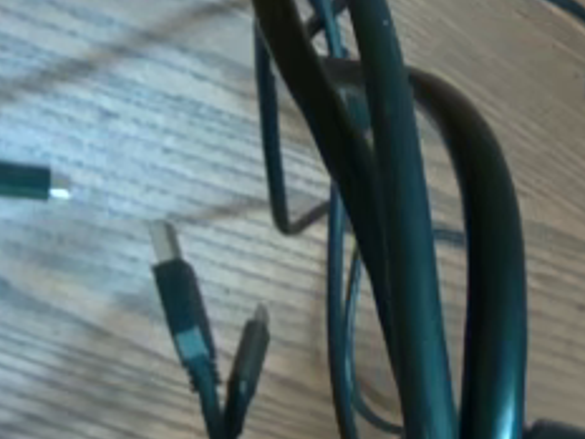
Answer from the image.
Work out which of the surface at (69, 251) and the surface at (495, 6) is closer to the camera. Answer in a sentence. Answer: The surface at (69, 251) sits closer.
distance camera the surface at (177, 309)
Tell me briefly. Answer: About 33.0 centimetres.
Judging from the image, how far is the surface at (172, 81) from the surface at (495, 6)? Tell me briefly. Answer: Best guess: 17.1 centimetres.
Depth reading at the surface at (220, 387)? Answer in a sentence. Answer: I'd say 34.6 centimetres.
